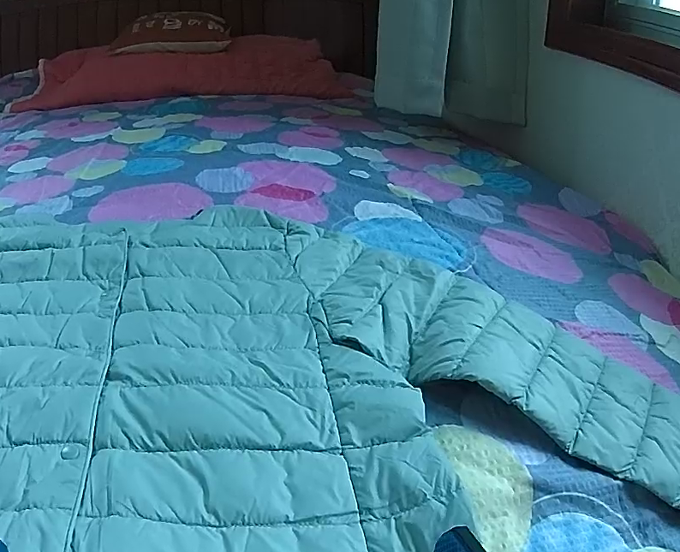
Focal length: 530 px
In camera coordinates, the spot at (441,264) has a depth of 555 mm.
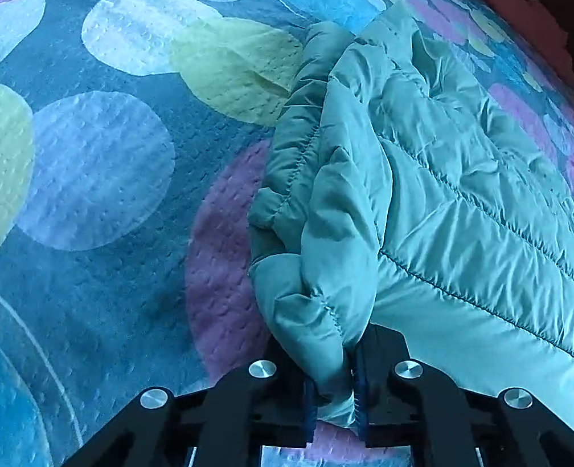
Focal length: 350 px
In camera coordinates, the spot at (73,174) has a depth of 122 mm.
